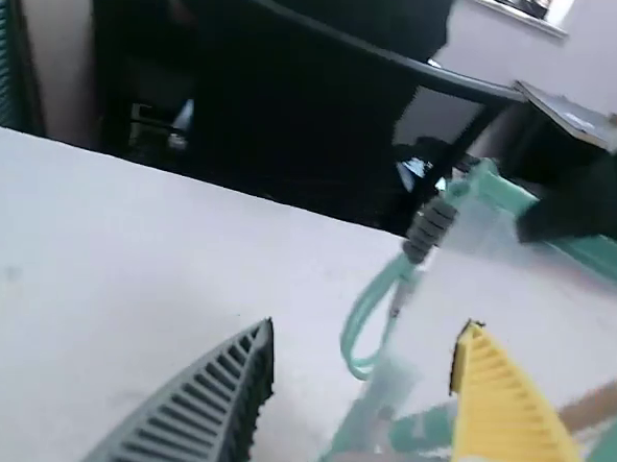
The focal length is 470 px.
- Depth estimate for point 117,142, please.
- Roughly 1.572m from the viewpoint.
- Depth estimate for point 612,31, please.
- Roughly 2.054m from the viewpoint.
- Depth estimate for point 196,80, please.
- Roughly 0.693m from the viewpoint.
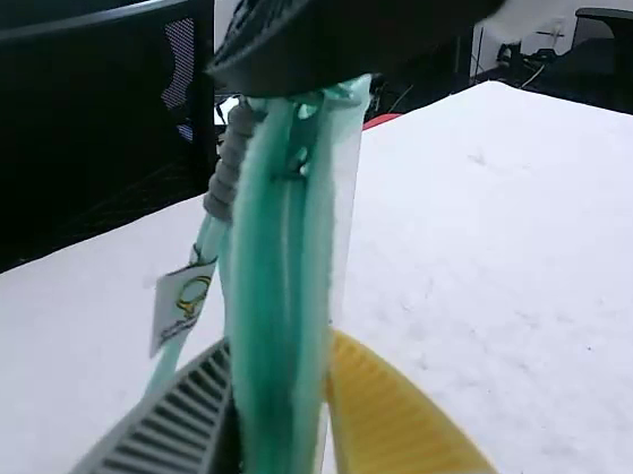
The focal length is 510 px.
- Depth estimate for the pouch seen at 277,292, please.
- Roughly 0.112m from the viewpoint.
- Depth estimate for point 173,8, please.
- Roughly 0.613m from the viewpoint.
- Depth estimate for point 7,324, please.
- Roughly 0.394m from the viewpoint.
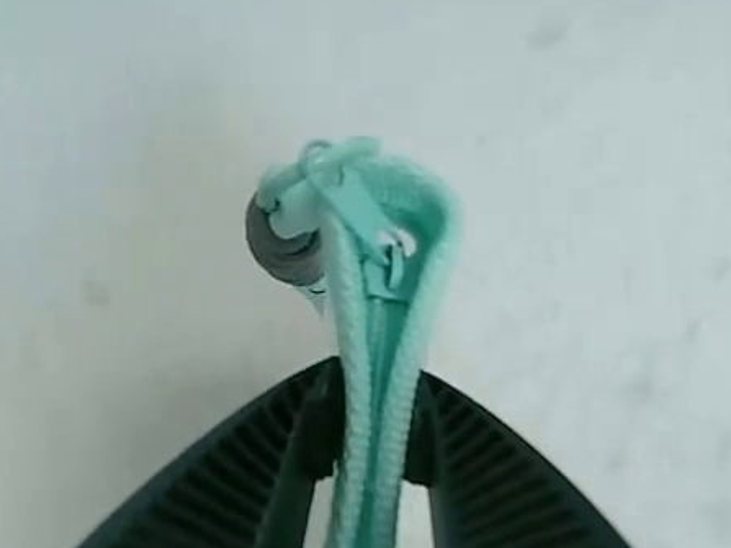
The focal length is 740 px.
- Depth estimate for point 15,542, please.
- Roughly 0.317m from the viewpoint.
- Depth estimate for the zip slider seen at 388,256, please.
- Roughly 0.140m from the viewpoint.
- Depth estimate for point 203,491, please.
- Roughly 0.099m from the viewpoint.
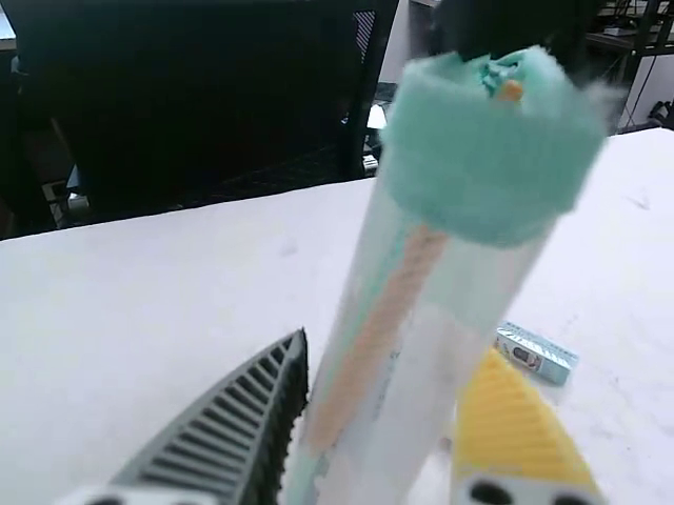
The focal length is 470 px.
- Depth estimate for the small wrapped block seen at 534,354, please.
- Roughly 0.298m from the viewpoint.
- Depth estimate for point 547,445, please.
- Roughly 0.097m from the viewpoint.
- Depth estimate for point 51,173, please.
- Roughly 1.418m from the viewpoint.
